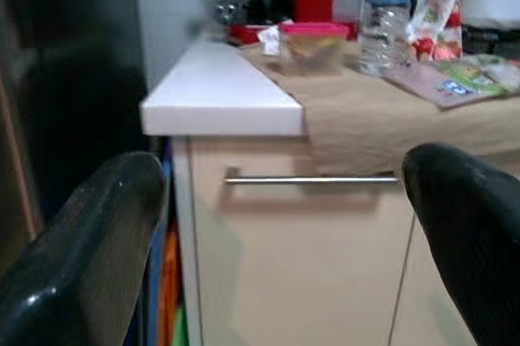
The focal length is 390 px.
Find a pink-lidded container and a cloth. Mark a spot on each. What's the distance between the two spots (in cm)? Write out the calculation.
Pink-lidded container: at (311, 45), depth ~ 50.5 cm
Cloth: at (364, 122), depth ~ 39.9 cm
Difference across the image ~ 10.7 cm
Depth difference = 50.5 - 39.9 = 10.6 cm
Total distance = sqrt(difference across the image**2 + depth difference**2) = sqrt(10.7**2 + 10.6**2) = 15.1 cm
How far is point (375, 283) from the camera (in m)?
0.51
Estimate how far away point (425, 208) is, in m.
0.09
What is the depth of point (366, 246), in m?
0.48
